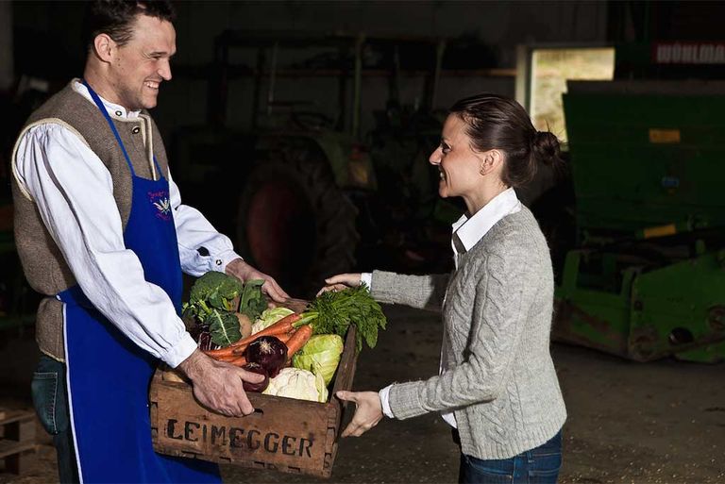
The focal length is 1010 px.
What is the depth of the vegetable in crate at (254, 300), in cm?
307.8
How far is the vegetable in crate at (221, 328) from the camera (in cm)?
289.1
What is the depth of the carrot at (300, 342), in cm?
289.1
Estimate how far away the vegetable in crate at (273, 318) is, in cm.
310.2
